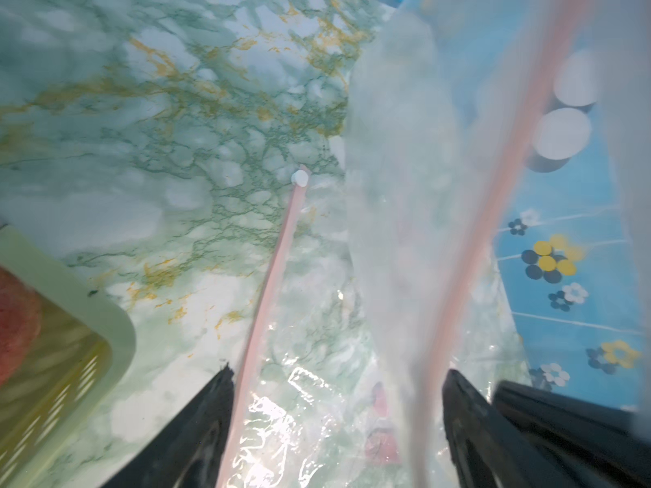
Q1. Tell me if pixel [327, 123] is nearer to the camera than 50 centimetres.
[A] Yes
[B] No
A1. A

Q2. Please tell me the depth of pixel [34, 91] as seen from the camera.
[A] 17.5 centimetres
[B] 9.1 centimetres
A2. A

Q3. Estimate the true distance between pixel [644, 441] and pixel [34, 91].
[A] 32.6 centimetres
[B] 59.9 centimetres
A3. A

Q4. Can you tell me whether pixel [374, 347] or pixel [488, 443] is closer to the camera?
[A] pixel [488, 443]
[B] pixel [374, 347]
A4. A

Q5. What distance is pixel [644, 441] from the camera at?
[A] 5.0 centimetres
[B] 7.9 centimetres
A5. B

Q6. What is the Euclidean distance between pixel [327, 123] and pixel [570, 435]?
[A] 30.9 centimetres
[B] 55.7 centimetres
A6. A

